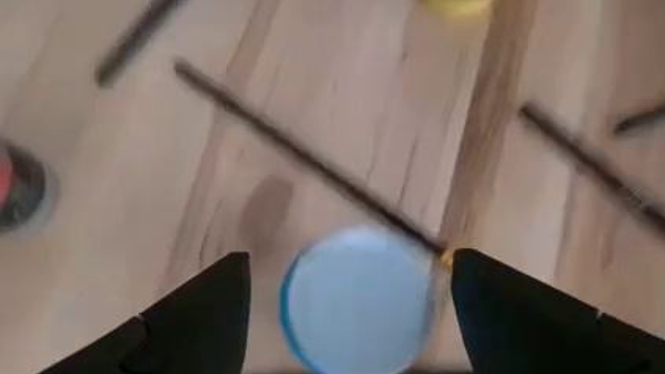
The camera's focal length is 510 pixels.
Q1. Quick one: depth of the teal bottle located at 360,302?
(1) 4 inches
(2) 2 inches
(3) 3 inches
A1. 1

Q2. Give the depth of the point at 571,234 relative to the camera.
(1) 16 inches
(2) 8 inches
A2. 2

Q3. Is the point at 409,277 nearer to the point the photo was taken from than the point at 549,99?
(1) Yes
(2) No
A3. 1

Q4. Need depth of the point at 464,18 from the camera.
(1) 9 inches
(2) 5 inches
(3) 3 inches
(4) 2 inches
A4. 1

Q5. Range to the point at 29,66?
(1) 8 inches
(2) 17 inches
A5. 1

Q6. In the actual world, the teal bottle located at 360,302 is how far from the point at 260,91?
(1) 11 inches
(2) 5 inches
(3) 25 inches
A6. 2

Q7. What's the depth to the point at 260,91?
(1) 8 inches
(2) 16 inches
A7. 1

